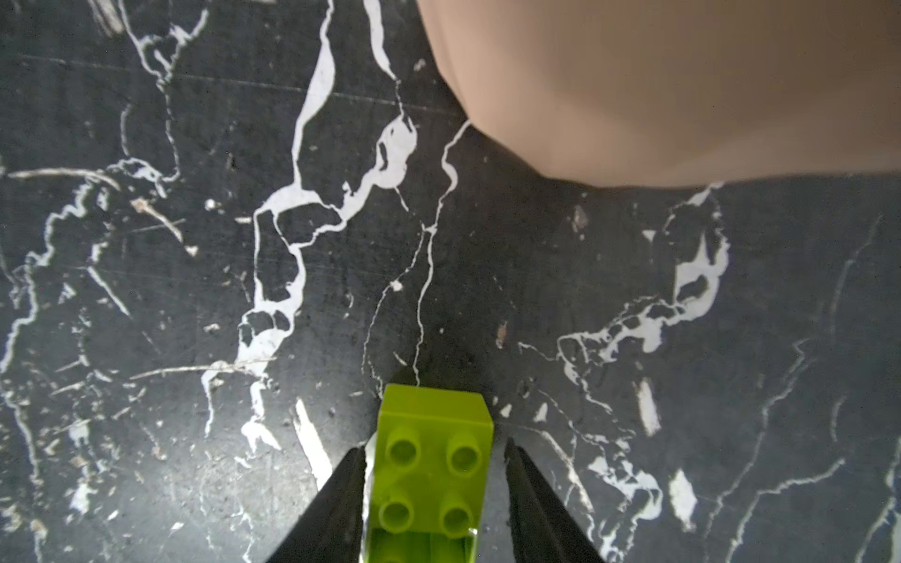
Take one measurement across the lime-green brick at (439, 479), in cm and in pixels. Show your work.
True span ≈ 3.0 cm
Opposite edges: (374, 472), (485, 484)
Apparent span = √((485 - 374)² + (484 - 472)²) = 112 px
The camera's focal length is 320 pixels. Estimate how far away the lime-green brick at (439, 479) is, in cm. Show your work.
Distance from the camera = focal length × true span / apparent span = 320 × 3.0 / 112 = 8.6 cm
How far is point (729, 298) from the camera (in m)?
0.11
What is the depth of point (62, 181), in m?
0.10
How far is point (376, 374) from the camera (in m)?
0.10
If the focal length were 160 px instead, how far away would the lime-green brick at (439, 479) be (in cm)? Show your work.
Distance from the camera = focal length × true span / apparent span = 160 × 3.0 / 112 = 4.3 cm
